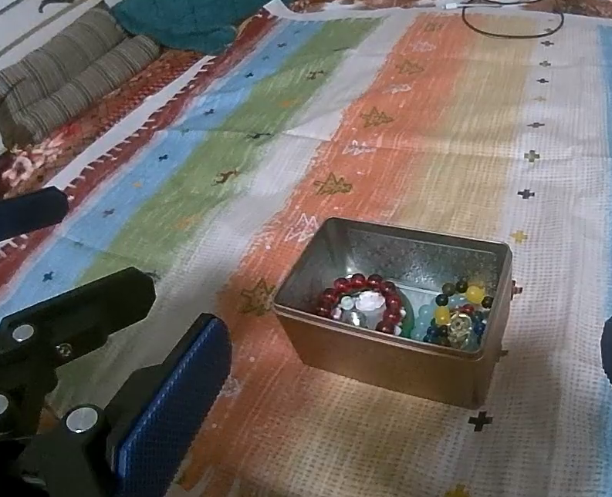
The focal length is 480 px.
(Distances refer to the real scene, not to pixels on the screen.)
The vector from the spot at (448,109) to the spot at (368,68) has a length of 17.0 centimeters.
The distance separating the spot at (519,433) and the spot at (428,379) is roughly 6.8 centimeters.
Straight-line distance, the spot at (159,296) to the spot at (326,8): 72.7 centimeters.
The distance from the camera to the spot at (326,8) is 89.2 centimeters.
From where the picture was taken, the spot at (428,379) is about 27.9 centimeters away.
